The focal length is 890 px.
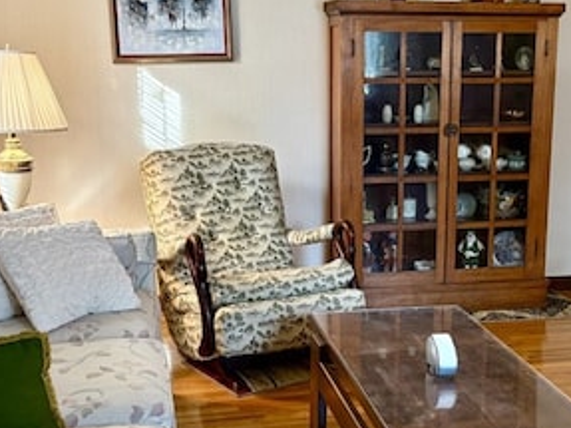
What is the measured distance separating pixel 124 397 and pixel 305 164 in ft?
7.91

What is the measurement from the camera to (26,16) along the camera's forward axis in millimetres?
4333

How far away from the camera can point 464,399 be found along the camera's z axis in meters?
2.39

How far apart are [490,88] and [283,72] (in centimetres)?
104

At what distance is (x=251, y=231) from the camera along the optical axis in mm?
4114

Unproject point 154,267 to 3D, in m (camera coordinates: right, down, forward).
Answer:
(-0.52, 0.22, 3.63)

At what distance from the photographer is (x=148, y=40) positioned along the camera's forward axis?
173 inches

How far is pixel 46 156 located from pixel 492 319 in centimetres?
233

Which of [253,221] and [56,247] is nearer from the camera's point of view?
[56,247]

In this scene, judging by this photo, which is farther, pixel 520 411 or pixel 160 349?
pixel 160 349

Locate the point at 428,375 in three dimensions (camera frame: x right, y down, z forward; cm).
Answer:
(42, 47, 256)

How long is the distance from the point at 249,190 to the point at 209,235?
0.30m

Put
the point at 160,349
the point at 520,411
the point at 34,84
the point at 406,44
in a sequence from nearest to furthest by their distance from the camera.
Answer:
the point at 520,411, the point at 160,349, the point at 34,84, the point at 406,44

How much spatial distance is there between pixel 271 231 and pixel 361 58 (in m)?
0.93

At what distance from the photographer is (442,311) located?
3187 millimetres

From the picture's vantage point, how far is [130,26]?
14.3ft

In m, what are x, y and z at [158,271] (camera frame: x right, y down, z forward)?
(-0.56, 0.26, 4.02)

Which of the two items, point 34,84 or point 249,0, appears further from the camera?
point 249,0

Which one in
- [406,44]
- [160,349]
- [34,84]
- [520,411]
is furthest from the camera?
[406,44]

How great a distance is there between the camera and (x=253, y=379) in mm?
3653

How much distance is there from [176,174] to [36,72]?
747 millimetres

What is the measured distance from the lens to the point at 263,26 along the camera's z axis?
4479 millimetres

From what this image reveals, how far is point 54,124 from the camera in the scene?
3.68 meters
